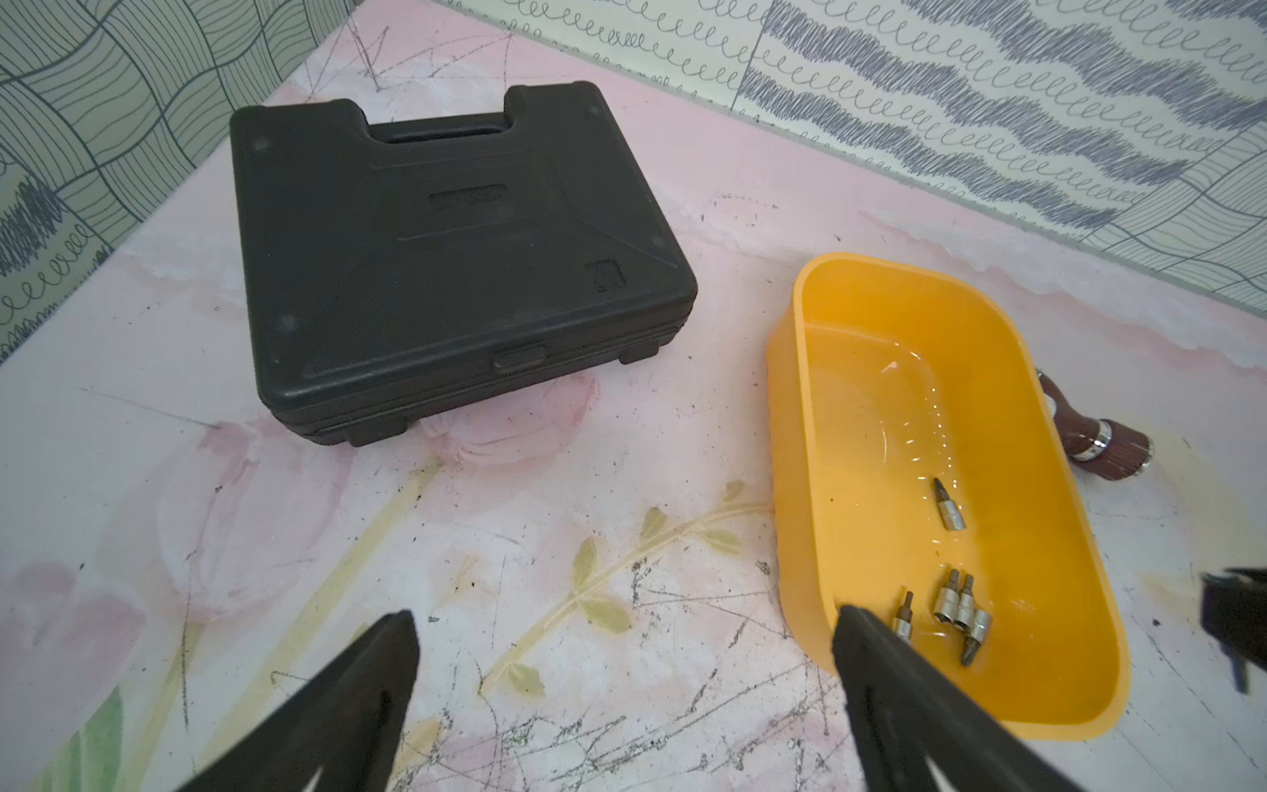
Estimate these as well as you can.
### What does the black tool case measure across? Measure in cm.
About 22.2 cm, judging by the image.

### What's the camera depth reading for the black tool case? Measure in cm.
I'd say 23.8 cm.

